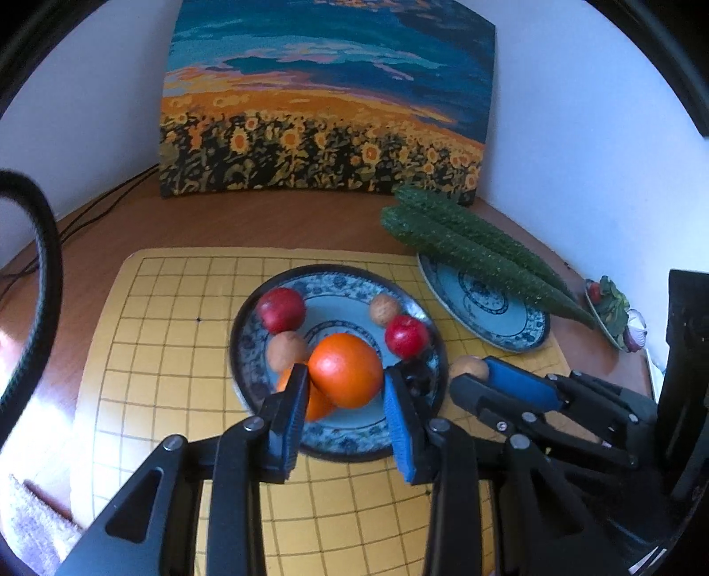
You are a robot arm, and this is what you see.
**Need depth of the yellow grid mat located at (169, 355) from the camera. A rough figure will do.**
The depth is 15 centimetres.

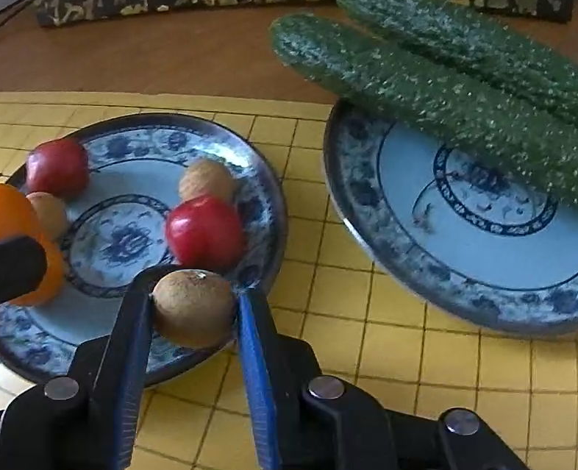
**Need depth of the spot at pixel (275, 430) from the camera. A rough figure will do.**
The depth is 7 centimetres.

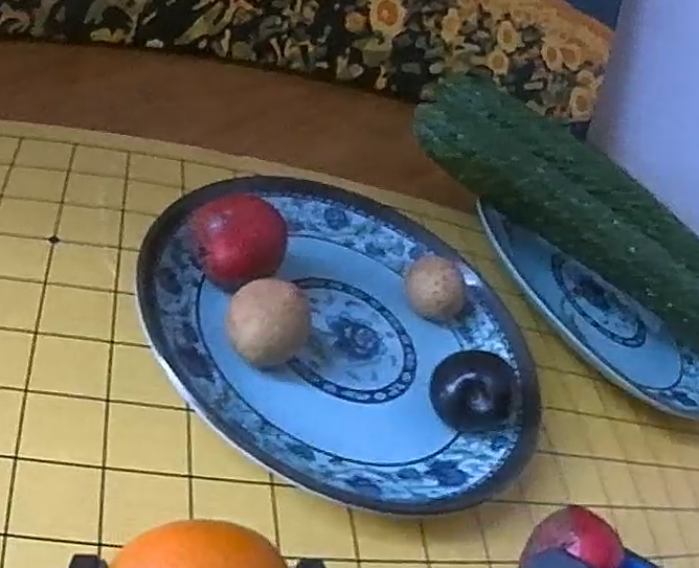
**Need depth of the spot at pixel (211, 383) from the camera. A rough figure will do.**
The depth is 18 centimetres.

